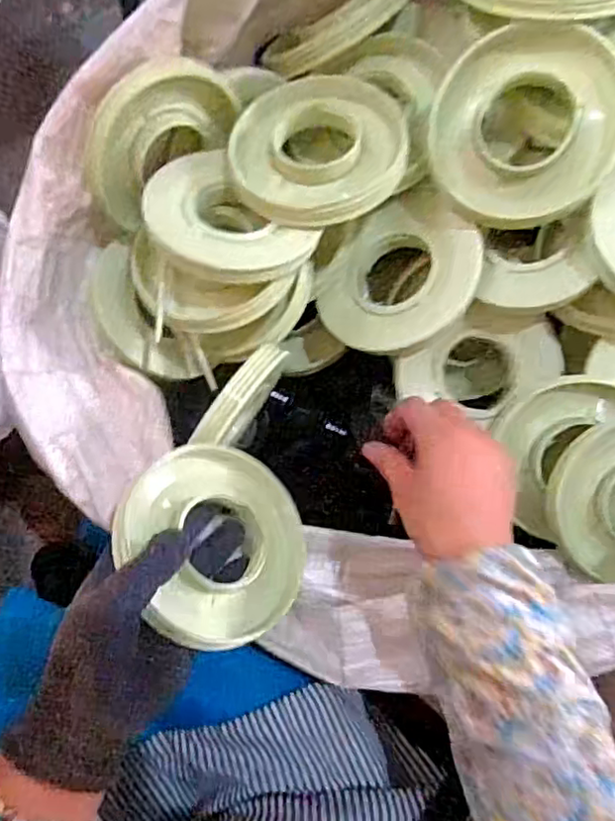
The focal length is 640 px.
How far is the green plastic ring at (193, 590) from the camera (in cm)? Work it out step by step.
Opposite edges: (207, 444), (207, 652)
Physical size ~ 13.5 cm
Size in pixels = 652 - 444 = 208 px
Depth = focal length * physical size / size in pixels = 640 * 13.5 / 208 = 41.5 cm
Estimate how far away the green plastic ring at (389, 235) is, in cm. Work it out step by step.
Opposite edges: (456, 214), (345, 346)
Physical size ~ 13.6 cm
Size in pixels = sqrt((456 - 345)**2 + (346 - 214)**2) = 172 px
Depth = focal length * physical size / size in pixels = 640 * 13.6 / 172 = 50.6 cm
